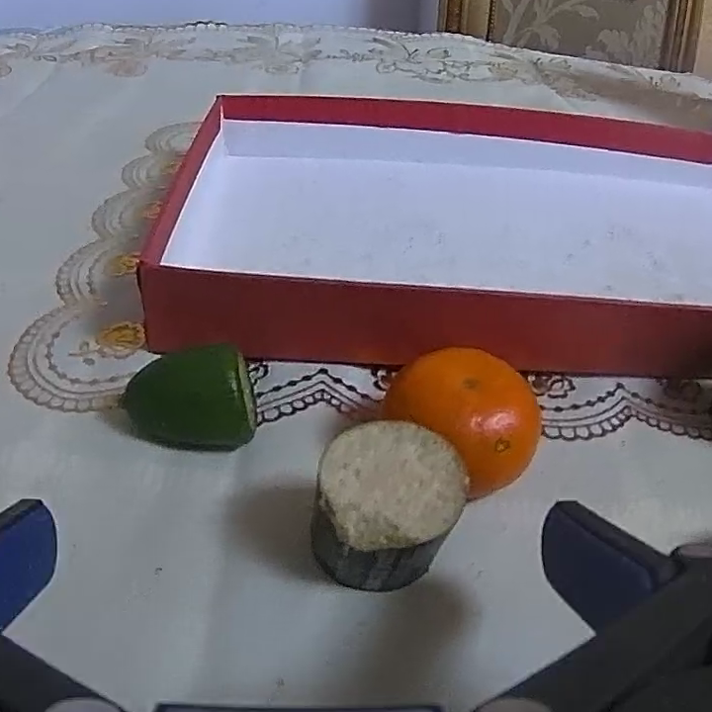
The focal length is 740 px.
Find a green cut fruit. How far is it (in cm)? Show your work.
Location: (190, 396)
Opposite edges: (180, 351), (194, 450)
Span in pixels = √((194 − 180)² + (450 − 351)²) = 100 px
Physical span ≈ 2.9 cm
Distance from the camera = focal length × physical span ÷ span in pixels = 740 × 2.9 ÷ 100 = 21.5 cm
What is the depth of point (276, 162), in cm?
38.5
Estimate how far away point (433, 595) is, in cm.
17.1
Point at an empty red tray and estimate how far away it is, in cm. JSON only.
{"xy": [519, 336], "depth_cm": 23.4}
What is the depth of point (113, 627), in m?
0.159
